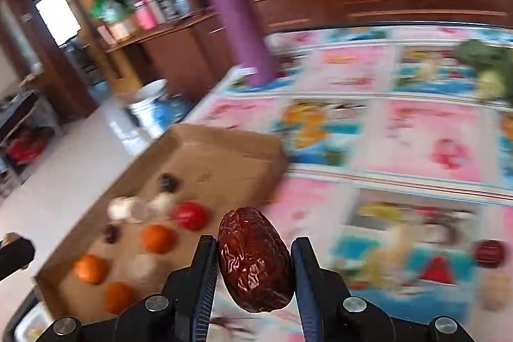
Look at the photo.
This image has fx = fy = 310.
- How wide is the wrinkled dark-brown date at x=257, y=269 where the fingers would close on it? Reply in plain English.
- Around 1.0 inches, I'd say.
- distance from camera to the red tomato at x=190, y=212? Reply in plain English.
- The camera is 12.1 inches from the red tomato at x=190, y=212.
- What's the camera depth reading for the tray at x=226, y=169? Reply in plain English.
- The depth is 14.8 inches.
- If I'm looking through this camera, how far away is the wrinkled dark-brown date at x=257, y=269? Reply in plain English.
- Looks like 4.0 inches.
